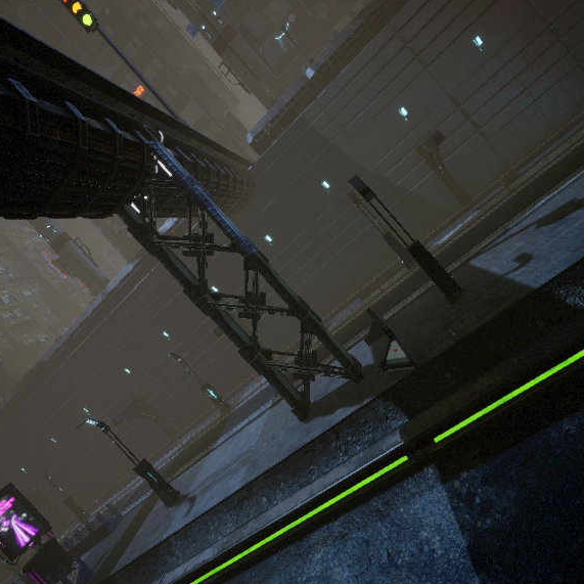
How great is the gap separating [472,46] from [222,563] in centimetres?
2864

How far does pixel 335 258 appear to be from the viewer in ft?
80.0

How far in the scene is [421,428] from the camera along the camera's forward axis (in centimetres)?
826

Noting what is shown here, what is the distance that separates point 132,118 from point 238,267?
15.7 m

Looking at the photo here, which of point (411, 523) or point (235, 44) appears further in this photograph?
point (235, 44)

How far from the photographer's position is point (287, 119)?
22.9 meters

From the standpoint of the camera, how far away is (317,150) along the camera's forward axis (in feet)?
73.7

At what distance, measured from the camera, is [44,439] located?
107ft

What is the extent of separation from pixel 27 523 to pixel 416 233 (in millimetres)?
28900

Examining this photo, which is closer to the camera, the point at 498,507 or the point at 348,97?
the point at 498,507

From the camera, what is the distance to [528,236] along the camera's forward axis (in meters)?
11.7

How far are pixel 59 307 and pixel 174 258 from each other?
64.6 metres

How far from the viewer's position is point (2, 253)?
60.5 metres

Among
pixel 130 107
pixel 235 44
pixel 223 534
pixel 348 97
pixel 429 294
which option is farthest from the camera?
pixel 235 44

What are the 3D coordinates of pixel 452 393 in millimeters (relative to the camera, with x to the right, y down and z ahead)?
(4052, 2551, 8490)

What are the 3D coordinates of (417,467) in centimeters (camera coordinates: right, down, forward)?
(311, 435, 832)

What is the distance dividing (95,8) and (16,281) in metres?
49.6

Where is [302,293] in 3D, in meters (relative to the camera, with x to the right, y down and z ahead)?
(0.74, 0.04, 24.92)

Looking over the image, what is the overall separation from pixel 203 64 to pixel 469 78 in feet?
123

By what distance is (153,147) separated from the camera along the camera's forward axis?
10.7m

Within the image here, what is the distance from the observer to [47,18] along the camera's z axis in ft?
107

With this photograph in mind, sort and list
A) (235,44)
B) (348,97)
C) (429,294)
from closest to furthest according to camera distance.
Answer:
(429,294), (348,97), (235,44)

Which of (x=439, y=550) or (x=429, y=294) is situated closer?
(x=439, y=550)
